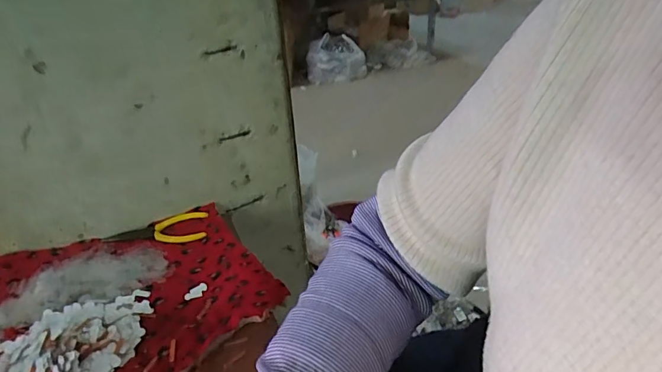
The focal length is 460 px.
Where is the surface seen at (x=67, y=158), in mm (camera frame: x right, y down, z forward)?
(-288, -30, 505)

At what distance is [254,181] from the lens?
0.614 m

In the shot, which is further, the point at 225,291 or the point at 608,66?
the point at 225,291

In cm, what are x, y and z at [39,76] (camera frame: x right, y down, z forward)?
(-28.5, -10.7, 45.3)

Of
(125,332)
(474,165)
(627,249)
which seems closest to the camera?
(627,249)

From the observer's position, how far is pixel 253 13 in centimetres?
50.6

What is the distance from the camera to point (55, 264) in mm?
515

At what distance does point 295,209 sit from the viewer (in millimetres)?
671

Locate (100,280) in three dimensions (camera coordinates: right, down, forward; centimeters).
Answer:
(-23.9, 9.8, 47.8)

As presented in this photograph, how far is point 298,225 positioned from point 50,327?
351 mm

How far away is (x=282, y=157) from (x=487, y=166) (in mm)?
372

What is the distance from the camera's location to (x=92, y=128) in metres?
0.496

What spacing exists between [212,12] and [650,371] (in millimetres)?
460

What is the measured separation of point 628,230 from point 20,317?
20.00 inches

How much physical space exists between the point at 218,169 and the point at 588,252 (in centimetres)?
45.2

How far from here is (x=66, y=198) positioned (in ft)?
1.717

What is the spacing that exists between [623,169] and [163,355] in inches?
14.75

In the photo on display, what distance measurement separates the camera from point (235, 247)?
52.9 cm

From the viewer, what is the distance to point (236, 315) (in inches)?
17.20

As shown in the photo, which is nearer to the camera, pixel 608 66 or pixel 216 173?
pixel 608 66

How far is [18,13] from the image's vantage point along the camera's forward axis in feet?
1.342

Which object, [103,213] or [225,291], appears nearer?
[225,291]

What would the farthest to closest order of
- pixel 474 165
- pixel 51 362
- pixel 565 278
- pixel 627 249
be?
1. pixel 51 362
2. pixel 474 165
3. pixel 565 278
4. pixel 627 249
